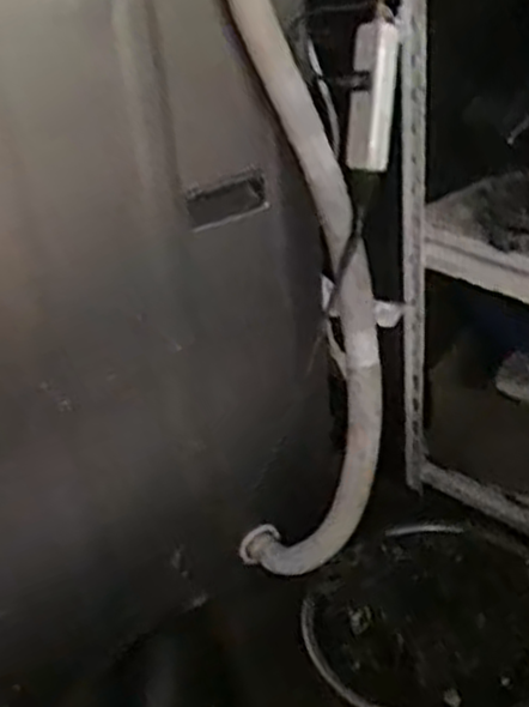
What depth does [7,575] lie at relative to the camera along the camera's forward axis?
43.38 inches

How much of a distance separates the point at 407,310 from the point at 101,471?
0.416 metres

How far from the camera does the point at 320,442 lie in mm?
1089

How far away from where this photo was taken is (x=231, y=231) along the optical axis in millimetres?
939

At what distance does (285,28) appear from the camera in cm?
82.9

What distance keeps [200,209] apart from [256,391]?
0.241 m

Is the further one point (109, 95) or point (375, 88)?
point (109, 95)

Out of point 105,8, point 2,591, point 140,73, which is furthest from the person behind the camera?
point 2,591

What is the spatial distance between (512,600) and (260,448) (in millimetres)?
339

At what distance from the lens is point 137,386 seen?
3.388ft

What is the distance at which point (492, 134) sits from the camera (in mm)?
1107

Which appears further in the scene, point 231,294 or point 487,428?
point 487,428

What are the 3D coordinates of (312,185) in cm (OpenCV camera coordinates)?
(4.9, -16.6, 90.4)

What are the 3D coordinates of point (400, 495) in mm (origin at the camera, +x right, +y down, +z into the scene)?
(194, 202, 1287)

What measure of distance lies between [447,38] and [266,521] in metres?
0.595

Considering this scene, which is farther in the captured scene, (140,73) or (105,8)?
(140,73)

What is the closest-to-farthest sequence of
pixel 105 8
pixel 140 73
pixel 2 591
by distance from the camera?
1. pixel 105 8
2. pixel 140 73
3. pixel 2 591

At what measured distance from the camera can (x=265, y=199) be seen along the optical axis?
92.6 cm

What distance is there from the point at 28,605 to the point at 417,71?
0.758 m

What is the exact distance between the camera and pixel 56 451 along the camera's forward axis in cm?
106.2

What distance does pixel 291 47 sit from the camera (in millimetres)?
861

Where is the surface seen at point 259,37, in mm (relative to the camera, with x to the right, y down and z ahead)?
(-4, -303, 886)

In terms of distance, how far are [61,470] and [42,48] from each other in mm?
461
